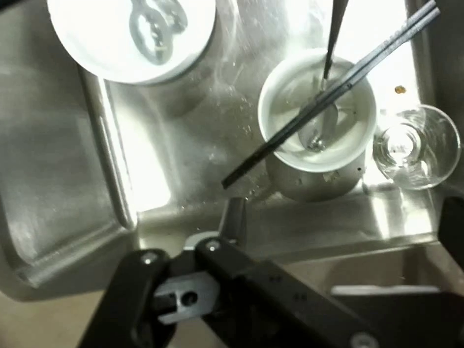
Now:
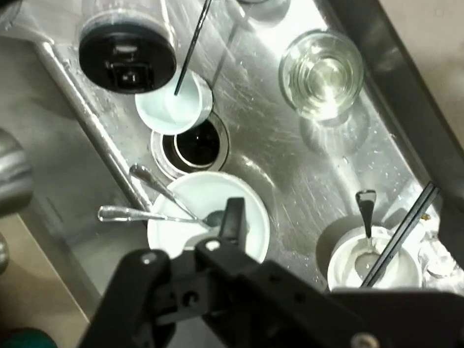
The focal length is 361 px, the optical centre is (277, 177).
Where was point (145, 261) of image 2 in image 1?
on the gripper
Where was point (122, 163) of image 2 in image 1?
out of view
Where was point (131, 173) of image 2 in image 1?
out of view
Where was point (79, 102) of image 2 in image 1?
out of view
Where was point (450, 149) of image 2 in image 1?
out of view
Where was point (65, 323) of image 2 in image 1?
out of view
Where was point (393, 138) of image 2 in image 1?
out of view
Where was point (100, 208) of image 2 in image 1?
out of view
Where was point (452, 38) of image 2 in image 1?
out of view
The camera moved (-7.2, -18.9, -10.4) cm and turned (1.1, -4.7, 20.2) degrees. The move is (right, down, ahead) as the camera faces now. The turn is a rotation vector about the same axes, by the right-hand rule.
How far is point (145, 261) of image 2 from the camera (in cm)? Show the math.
In image 1: it moves with the camera, so can't triangulate
Depth ≈ 10.5 cm
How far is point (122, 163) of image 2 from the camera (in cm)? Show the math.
In image 1: out of view, so can't triangulate
Depth ≈ 53.9 cm
